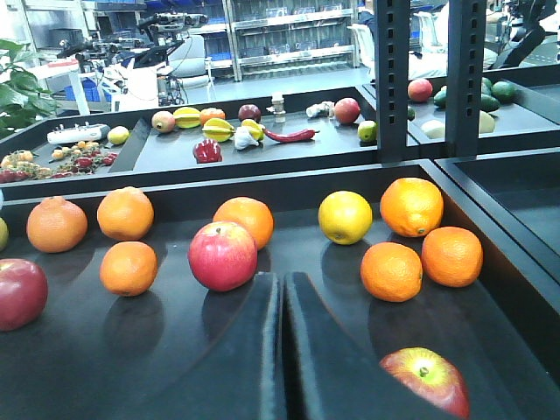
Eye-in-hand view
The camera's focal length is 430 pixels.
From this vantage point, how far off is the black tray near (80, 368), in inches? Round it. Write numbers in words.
twenty inches
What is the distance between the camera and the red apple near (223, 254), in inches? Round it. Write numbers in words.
twenty-three inches
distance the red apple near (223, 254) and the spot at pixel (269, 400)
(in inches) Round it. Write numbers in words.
twenty inches
